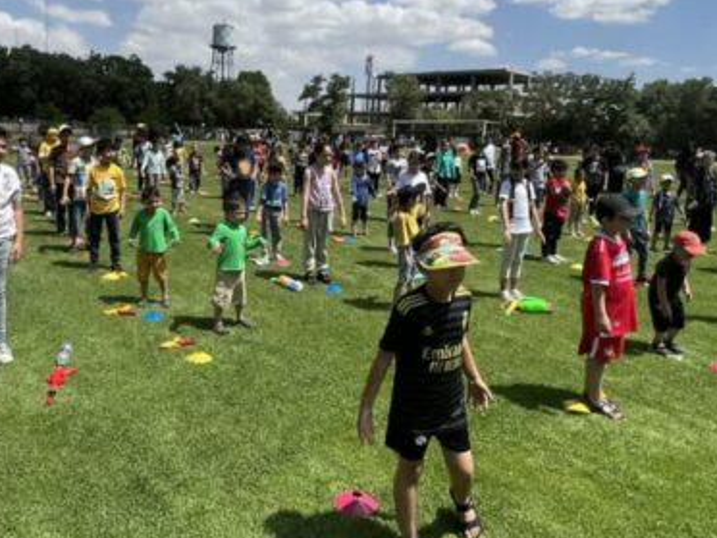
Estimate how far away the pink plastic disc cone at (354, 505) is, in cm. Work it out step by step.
Endpoints: (333, 500), (380, 506)
Physical size ≈ 33.8 cm
Size in the image = √((380 - 333)² + (506 - 500)²) = 47 px
Focal length ≈ 670 px
Distance from the camera = focal length · physical size / size in the image = 670 · 33.8 / 47 = 481.8 cm
